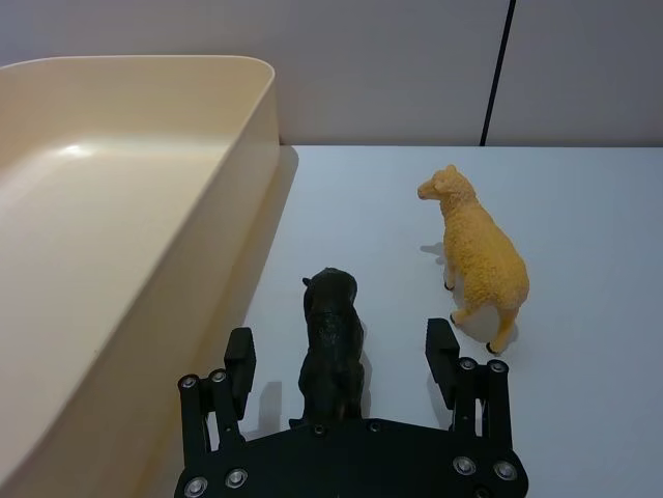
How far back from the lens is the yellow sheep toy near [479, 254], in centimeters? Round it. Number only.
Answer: 19
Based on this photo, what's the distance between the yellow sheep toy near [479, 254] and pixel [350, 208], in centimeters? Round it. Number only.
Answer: 13
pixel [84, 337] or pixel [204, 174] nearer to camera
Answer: pixel [84, 337]
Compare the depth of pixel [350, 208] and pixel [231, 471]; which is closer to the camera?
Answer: pixel [231, 471]
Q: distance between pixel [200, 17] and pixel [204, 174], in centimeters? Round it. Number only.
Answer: 12
